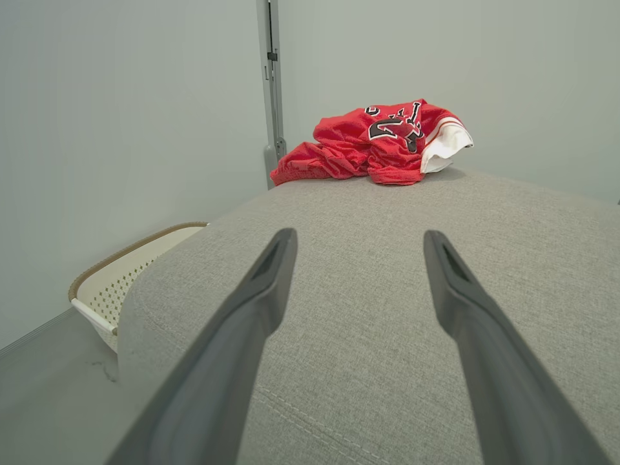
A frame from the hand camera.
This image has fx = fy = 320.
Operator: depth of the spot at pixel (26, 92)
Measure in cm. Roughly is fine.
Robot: 49
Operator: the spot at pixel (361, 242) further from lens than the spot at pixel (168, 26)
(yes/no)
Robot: No
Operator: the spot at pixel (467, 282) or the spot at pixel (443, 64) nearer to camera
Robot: spot at pixel (467, 282)
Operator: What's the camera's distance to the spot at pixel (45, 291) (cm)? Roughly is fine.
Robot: 60
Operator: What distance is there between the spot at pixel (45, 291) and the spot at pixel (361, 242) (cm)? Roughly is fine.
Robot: 59
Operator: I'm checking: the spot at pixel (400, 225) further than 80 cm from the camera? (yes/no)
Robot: No
